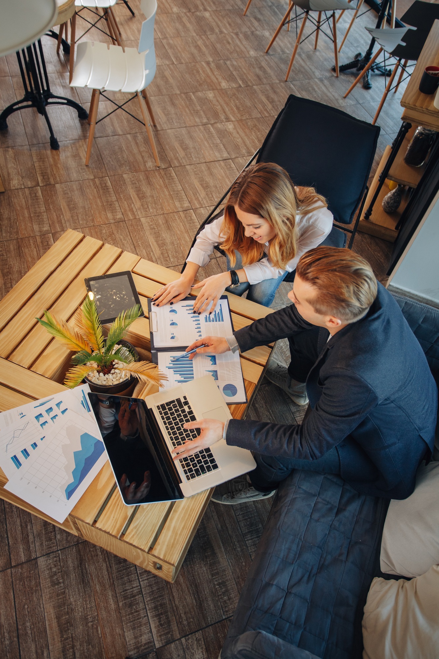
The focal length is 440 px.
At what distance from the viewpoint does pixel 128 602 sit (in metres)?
1.67

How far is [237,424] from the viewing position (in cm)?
139

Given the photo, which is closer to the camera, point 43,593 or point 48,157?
point 43,593

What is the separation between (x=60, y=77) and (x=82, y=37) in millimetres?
533

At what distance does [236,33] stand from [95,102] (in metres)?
2.32

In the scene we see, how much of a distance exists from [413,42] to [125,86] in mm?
2349

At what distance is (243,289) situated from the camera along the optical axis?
7.18ft

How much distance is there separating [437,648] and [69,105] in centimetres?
363

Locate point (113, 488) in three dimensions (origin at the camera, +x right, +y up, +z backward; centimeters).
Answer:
(-32, -48, -132)

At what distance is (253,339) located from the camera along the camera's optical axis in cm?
162

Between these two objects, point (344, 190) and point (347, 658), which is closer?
point (347, 658)

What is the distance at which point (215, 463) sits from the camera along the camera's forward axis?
54.8 inches

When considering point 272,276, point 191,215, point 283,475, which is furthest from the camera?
point 191,215

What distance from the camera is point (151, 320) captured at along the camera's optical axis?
167 cm

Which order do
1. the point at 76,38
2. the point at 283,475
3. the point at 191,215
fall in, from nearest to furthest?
the point at 283,475, the point at 191,215, the point at 76,38

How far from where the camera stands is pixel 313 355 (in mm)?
1956

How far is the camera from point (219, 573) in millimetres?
1760

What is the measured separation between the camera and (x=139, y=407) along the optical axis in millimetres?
1437

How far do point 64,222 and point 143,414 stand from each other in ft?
5.95

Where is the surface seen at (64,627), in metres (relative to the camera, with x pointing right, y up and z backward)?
(-0.56, -1.09, -1.61)

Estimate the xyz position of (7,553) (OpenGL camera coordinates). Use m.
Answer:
(-0.83, -0.88, -1.73)

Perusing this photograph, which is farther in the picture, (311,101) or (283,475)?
(311,101)

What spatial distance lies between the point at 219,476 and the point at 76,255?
106 centimetres
